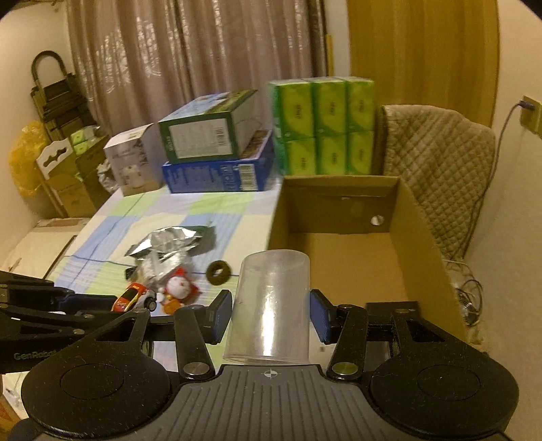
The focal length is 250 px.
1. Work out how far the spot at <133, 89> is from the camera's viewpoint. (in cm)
~138.2 centimetres
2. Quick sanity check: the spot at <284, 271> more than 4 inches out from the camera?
yes
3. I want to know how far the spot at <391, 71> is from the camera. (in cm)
~52.5 centimetres
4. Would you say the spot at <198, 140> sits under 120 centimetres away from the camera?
yes
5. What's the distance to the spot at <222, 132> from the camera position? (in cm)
~54.5 centimetres
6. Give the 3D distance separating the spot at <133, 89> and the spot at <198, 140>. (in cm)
~138.5 centimetres
